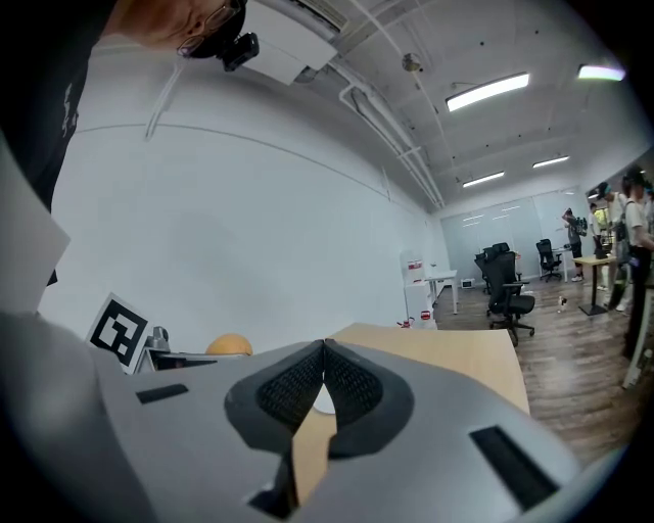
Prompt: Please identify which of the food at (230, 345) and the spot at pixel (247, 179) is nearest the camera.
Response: That would be the food at (230, 345).

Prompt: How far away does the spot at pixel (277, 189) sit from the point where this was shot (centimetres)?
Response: That's 86.0 centimetres.

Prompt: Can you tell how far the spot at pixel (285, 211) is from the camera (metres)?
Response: Roughly 0.881 metres.

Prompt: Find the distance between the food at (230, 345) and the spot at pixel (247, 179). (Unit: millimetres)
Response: Roughly 869 millimetres in a straight line.

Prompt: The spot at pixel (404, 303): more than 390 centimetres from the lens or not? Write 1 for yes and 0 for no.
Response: 0

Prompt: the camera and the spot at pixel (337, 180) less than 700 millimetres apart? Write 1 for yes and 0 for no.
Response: 0

